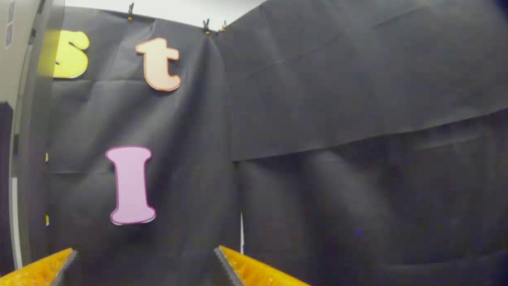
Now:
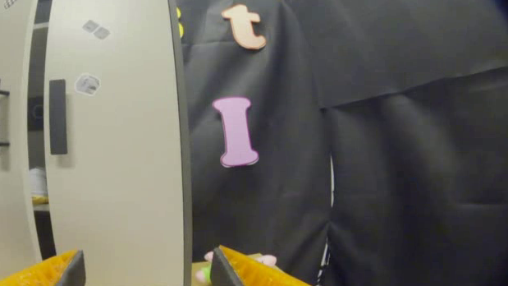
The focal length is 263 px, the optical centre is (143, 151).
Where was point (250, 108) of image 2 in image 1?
[150, 160]
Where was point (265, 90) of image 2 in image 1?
[171, 139]
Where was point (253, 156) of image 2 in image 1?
[149, 213]
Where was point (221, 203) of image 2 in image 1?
[107, 264]
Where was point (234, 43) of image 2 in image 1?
[143, 83]
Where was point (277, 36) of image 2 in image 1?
[195, 77]
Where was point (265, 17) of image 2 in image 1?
[185, 55]
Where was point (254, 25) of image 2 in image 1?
[171, 62]
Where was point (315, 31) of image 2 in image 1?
[240, 73]
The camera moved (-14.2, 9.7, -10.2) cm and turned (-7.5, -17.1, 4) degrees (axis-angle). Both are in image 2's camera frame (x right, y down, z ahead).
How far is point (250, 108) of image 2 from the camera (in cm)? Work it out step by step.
Match in image 1: (150, 160)
Lens distortion: too large to triangulate
Depth: about 100.9 cm
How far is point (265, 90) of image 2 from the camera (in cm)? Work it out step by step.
Match in image 1: (171, 139)
Lens distortion: too large to triangulate
Depth: about 100.1 cm
